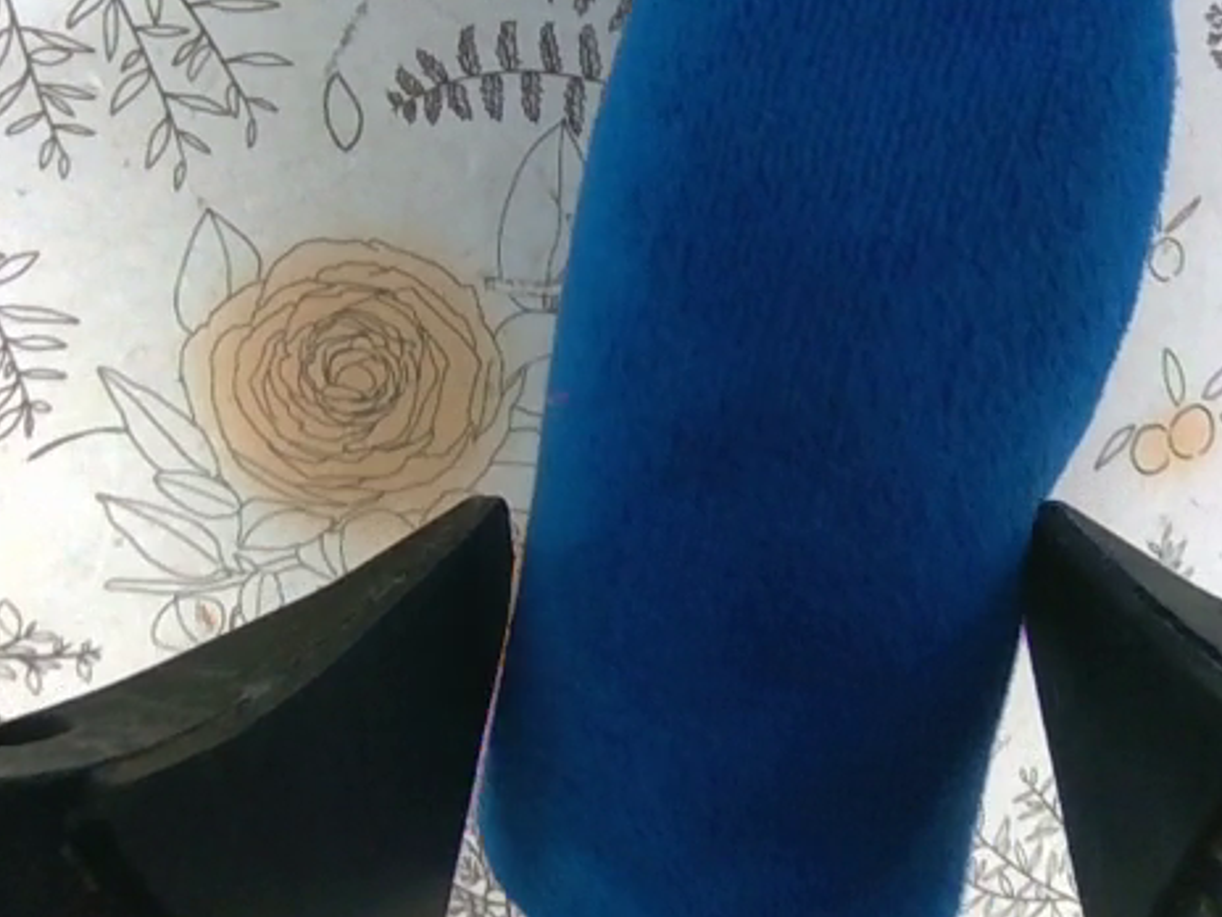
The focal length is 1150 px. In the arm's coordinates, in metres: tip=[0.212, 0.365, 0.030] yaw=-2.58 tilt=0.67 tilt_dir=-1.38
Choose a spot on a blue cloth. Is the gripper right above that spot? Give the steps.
Blue cloth: at (870, 198)
Going straight down, the gripper lands at: (762, 517)
Error right in the image ~ 0.001 m
Error up in the image ~ 0.044 m
Image right, in the arm's axes = (cos(yaw), sin(yaw)) = (cos(-2.58), sin(-2.58)) = (-0.846, -0.533)
Image up, in the arm's axes = (-sin(yaw), cos(yaw)) = (0.533, -0.846)
Move = error right * image right + error up * image up = 0.001 * (-0.846, -0.533) + 0.044 * (0.533, -0.846) = (0.023, -0.038) m
Target = tip + move = (0.212, 0.365) + (0.023, -0.038) = (0.235, 0.327) m
Length of the move = sqrt(0.023**2 + (-0.038)**2) = 0.044 m
Lined up (within 0.02 m)? 0.044 >= 0.02, so no
